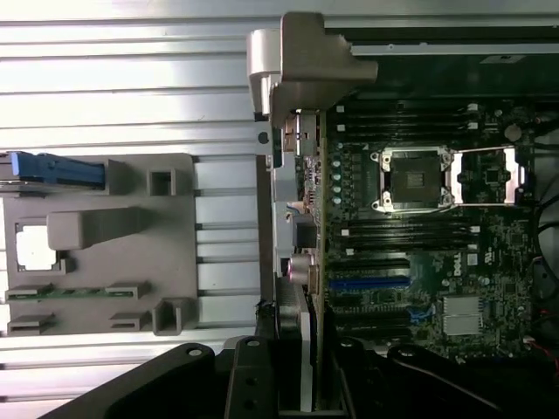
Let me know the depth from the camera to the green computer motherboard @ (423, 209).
Around 392 mm.
